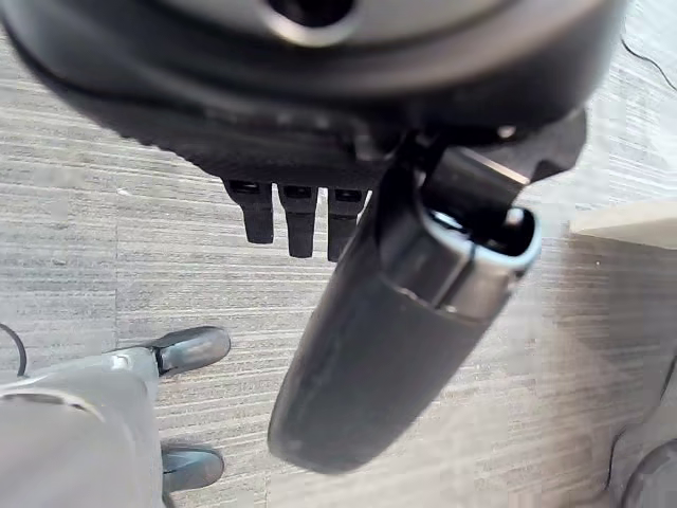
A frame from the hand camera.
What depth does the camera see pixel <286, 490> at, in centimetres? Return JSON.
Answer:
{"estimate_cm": 62}
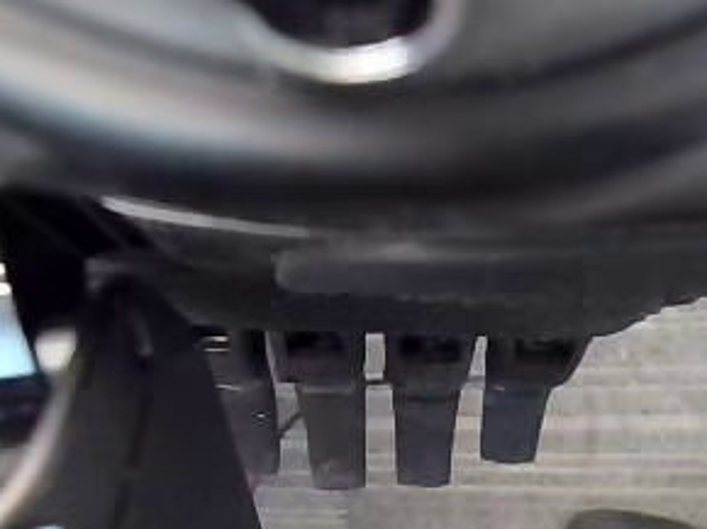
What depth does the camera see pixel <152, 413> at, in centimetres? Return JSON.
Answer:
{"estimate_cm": 7}
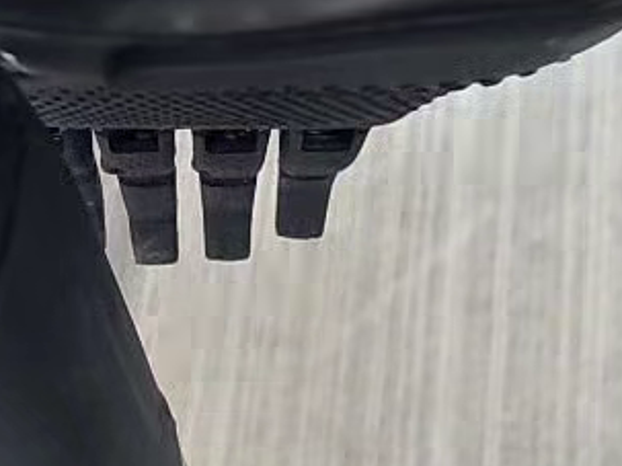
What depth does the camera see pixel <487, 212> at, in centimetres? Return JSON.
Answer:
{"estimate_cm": 66}
